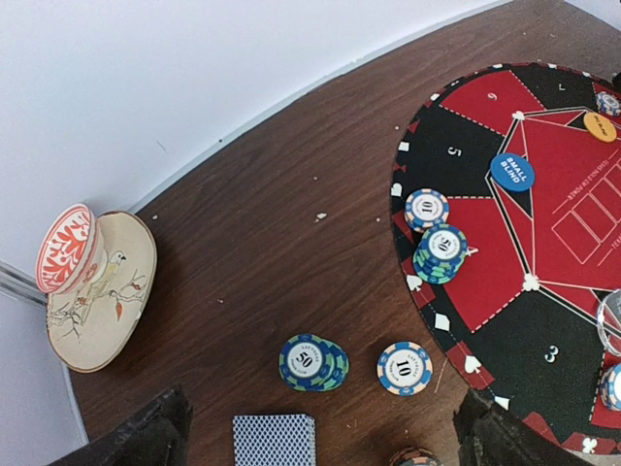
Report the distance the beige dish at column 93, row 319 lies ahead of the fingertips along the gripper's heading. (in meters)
0.184 meters more.
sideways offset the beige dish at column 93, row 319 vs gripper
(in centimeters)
Something like 26.9 centimeters left.
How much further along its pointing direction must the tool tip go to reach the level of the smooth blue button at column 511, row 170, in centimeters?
23.0 centimeters along the approach axis.
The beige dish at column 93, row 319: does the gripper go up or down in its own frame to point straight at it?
In the gripper's own frame, the vertical direction toward the beige dish at column 93, row 319 is down.
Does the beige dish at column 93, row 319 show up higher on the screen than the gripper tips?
Yes.
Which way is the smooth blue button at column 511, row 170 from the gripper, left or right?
That's right.
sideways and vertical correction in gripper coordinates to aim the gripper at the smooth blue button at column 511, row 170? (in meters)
It's 0.191 meters right and 0.036 meters up in the gripper's frame.
